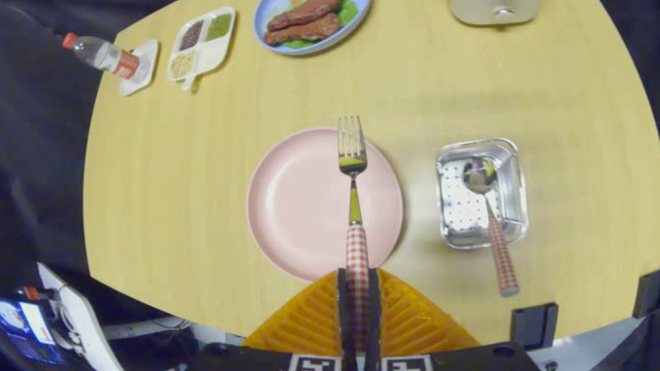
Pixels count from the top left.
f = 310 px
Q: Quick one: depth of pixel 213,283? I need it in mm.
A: about 448 mm
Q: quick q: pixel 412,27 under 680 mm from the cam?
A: yes
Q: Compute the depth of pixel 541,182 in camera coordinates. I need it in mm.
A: about 305 mm
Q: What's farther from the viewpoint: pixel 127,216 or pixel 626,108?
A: pixel 127,216
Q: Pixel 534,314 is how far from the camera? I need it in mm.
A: about 275 mm
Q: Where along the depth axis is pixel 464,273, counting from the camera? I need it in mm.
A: about 328 mm
